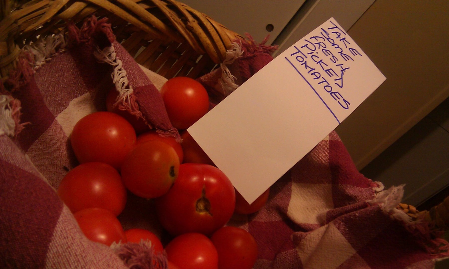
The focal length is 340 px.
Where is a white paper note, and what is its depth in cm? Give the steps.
Pixel: (287, 108)
Edge pixels: (217, 166), (359, 47)
Size in pixels = √((359 - 217)² + (166 - 47)²) = 185 px
Actual size ≈ 18.1 cm
Distance = focal length · actual size / size in pixels = 340 · 18.1 / 185 = 33.3 cm
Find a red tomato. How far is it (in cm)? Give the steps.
Pixel: (197, 201)
Edge pixels: (161, 223), (228, 180)
Size in pixels = √((228 - 161)² + (223 - 180)²) = 80 px
Actual size ≈ 6.9 cm
Distance = focal length · actual size / size in pixels = 340 · 6.9 / 80 = 29.3 cm
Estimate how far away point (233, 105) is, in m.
0.329
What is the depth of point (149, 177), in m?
0.259
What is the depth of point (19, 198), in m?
0.189
